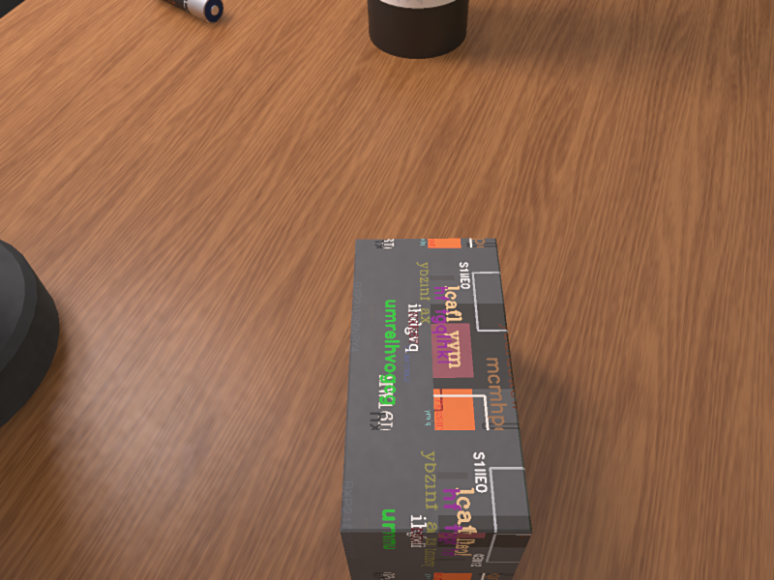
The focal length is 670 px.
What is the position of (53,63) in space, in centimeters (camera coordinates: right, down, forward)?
(-25.2, -17.1, 50.7)

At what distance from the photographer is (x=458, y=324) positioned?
0.260 meters

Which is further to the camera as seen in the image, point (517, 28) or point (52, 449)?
point (517, 28)

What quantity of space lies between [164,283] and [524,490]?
237 millimetres

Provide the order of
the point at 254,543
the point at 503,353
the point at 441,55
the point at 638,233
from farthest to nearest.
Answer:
the point at 441,55 → the point at 638,233 → the point at 254,543 → the point at 503,353

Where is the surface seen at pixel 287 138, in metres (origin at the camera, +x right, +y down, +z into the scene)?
(-0.066, -0.100, 0.446)

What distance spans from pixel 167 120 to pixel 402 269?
26.4cm

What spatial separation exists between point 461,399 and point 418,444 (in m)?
0.023

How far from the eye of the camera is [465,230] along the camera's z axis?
390 mm

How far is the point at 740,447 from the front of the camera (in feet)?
0.996

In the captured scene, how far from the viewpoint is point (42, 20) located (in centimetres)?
54.6

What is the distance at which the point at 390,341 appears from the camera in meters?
0.256

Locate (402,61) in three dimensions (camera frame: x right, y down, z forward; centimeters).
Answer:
(1.2, -16.9, 49.8)

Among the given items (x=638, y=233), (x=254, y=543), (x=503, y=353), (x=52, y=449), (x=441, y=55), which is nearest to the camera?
(x=503, y=353)

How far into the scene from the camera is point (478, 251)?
0.929ft

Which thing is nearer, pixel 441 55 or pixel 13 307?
pixel 13 307

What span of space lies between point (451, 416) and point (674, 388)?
0.476 ft

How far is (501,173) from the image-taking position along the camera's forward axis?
1.377 ft

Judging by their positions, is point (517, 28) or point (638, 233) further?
point (517, 28)

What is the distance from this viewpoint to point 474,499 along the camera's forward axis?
0.217m

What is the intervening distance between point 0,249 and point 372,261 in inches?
7.88

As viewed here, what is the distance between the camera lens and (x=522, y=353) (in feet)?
1.107

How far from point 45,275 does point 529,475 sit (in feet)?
0.924
